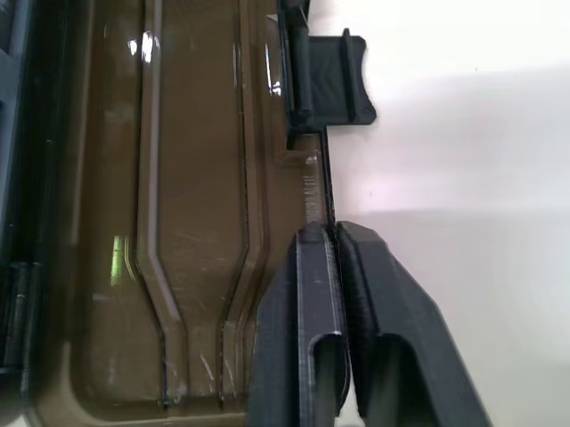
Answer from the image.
Is the camera more than 20 cm away from pixel (358,55)?
=> no
How far off is pixel (423,294) from pixel (348,52) in cm?
=> 8.5
I'd like the distance from the camera to pixel (374,58). (in cm)
=> 13.0
From the camera, how far is pixel (348,52) in cm?
=> 11.6
Answer this for the image: pixel (423,294) closer to the camera than pixel (20,283)?
=> yes
how far away is pixel (142,91) from the camera in this shot
(in cm)
=> 11.3
